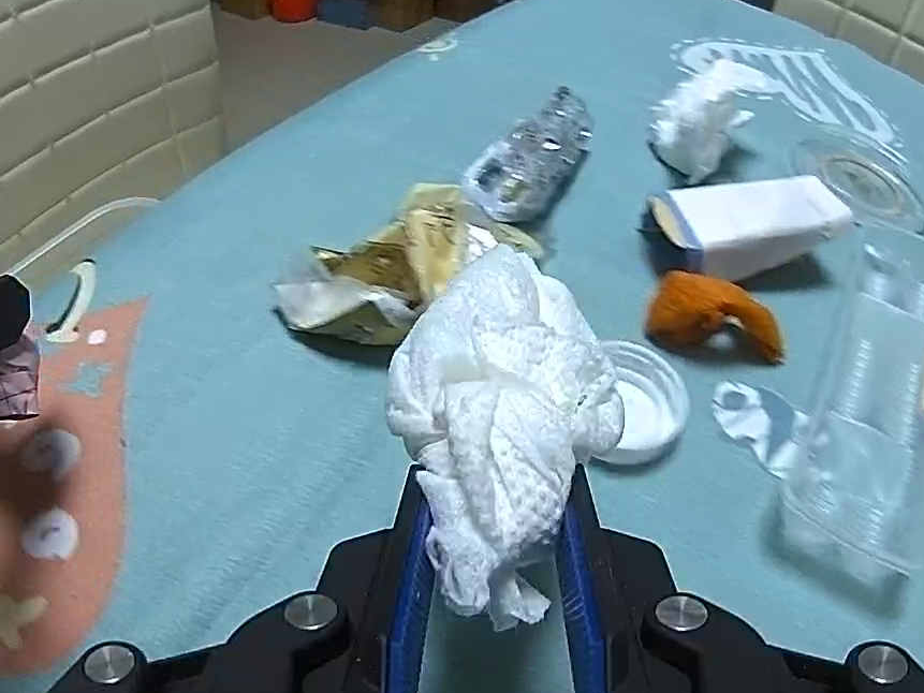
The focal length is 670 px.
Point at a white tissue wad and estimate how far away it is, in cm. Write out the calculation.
Position in the image: (500, 377)
Edges: (420, 464), (620, 403)
Size in the image = √((620 − 420)² + (464 − 403)²) = 209 px
Physical size ≈ 3.8 cm
Depth = focal length × physical size ÷ size in the image = 670 × 3.8 ÷ 209 = 12.2 cm
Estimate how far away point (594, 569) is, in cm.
8.6
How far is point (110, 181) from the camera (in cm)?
56.0
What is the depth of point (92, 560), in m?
0.152
